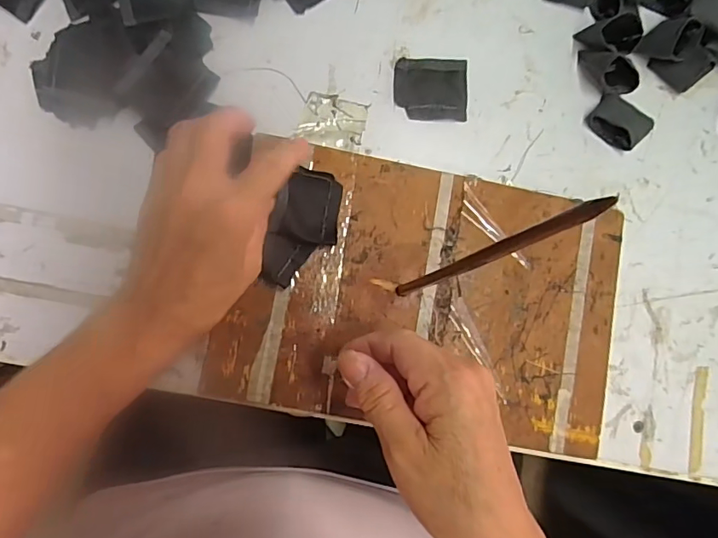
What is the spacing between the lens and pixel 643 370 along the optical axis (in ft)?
1.24

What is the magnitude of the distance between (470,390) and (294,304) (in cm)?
14.6

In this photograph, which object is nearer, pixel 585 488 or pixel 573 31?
pixel 573 31

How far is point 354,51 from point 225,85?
9.9cm

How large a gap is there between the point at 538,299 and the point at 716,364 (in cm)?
14.9

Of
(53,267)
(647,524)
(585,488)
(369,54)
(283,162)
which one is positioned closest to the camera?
(283,162)

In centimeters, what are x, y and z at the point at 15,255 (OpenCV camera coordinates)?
(-22.8, -0.9, 32.7)

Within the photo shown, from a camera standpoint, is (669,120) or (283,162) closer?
(283,162)

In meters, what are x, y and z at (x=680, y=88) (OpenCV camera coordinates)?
(0.251, -0.141, 0.399)

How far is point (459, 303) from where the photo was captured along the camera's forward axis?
35.2 cm

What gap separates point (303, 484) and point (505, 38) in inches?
13.95

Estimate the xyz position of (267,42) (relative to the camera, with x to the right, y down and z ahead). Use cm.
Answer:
(-6.8, -16.6, 36.2)

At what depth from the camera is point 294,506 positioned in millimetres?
318

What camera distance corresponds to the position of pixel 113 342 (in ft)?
0.81

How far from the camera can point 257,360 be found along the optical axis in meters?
0.33

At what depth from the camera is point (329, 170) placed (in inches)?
13.70

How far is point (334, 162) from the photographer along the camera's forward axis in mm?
350

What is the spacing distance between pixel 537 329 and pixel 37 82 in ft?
1.26

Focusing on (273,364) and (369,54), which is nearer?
(273,364)

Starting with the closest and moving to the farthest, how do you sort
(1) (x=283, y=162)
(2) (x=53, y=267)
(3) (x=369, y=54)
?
(1) (x=283, y=162) → (2) (x=53, y=267) → (3) (x=369, y=54)

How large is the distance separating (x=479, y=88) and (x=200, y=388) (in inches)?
11.56

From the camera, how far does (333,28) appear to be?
37.1 cm

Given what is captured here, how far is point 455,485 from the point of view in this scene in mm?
220
